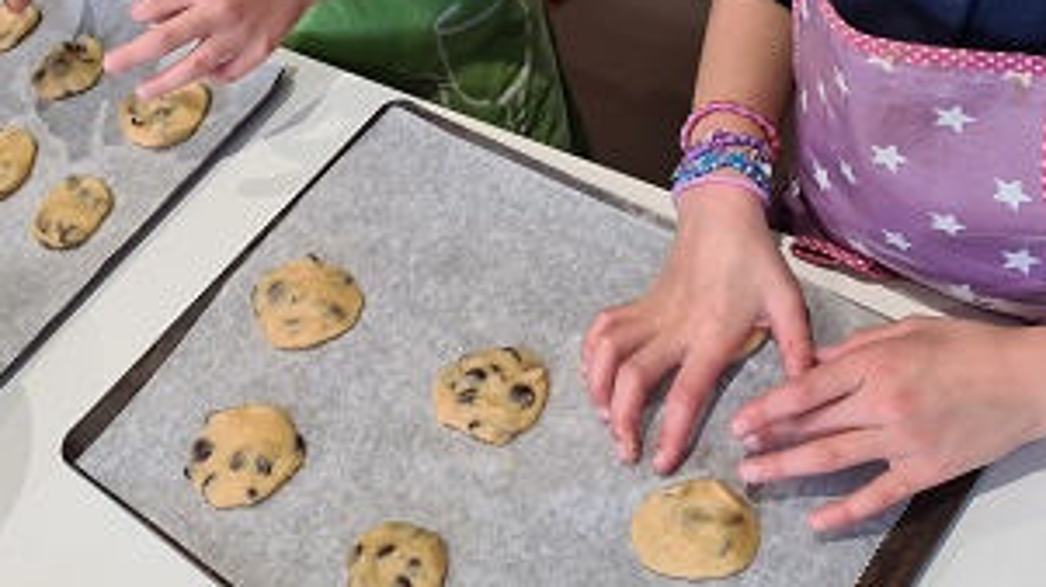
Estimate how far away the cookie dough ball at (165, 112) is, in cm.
96.7
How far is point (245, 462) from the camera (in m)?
0.769
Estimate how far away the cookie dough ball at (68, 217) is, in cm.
93.3
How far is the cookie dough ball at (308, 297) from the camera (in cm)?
82.4
